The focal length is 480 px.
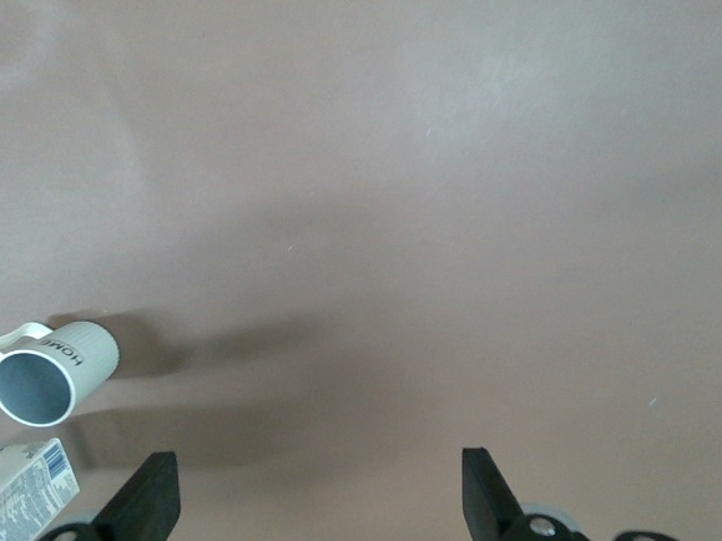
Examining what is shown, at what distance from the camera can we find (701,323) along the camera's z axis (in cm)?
52.7

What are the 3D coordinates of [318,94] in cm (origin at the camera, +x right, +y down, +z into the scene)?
(-4.2, -17.5, 48.2)

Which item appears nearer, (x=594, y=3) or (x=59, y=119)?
(x=594, y=3)

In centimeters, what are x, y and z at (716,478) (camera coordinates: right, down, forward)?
(42.5, 24.8, 57.2)

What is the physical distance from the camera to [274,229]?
0.516 m

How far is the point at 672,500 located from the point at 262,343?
0.531 m

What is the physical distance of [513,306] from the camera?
1.734 feet

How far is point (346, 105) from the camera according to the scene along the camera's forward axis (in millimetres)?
484

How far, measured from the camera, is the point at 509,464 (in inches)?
22.66

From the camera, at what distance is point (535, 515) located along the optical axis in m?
0.108

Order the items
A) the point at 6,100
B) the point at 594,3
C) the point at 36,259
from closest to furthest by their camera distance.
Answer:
the point at 594,3 → the point at 6,100 → the point at 36,259

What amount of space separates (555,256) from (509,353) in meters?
0.119

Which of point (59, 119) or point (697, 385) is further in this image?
point (697, 385)

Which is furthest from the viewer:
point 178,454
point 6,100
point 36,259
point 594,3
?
point 178,454

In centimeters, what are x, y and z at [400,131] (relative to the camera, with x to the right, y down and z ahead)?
(4.0, -14.0, 48.9)

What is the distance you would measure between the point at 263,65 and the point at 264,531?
55.6cm

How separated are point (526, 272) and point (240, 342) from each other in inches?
12.87

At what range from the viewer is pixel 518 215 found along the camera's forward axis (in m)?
0.505

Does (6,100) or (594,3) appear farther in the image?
(6,100)

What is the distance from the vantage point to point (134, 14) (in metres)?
0.469

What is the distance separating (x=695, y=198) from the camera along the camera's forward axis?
49.6 cm

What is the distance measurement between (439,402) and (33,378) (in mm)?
441

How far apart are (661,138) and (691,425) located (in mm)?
331
